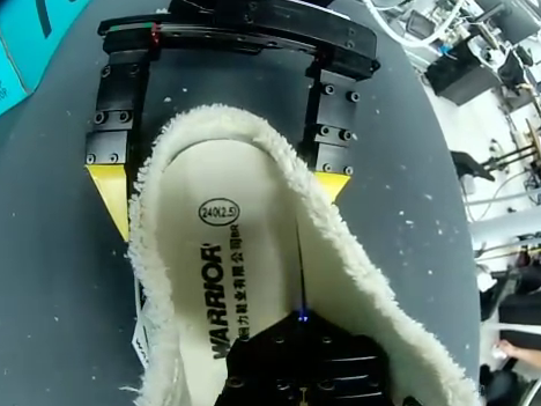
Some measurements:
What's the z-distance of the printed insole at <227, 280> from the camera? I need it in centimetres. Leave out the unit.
10.0
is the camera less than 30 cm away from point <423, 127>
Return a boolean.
True
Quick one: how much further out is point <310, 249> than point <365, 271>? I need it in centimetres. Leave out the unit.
2.3
